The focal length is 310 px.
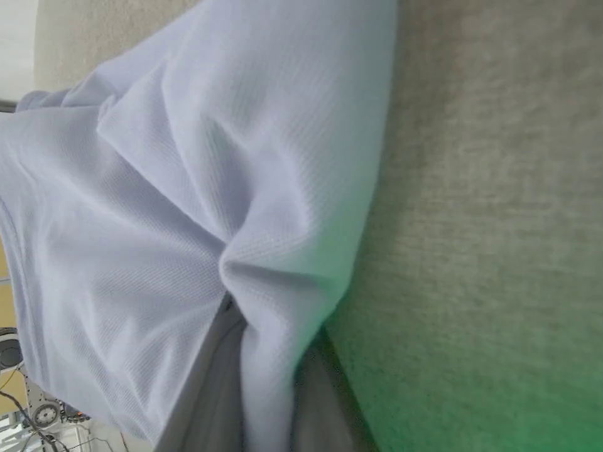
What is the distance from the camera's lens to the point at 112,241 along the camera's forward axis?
12.4 cm

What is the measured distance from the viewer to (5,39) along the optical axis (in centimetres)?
69.7

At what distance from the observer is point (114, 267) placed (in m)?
0.121

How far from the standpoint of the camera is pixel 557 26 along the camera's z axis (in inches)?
1.83

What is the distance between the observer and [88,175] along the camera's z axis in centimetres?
12.3
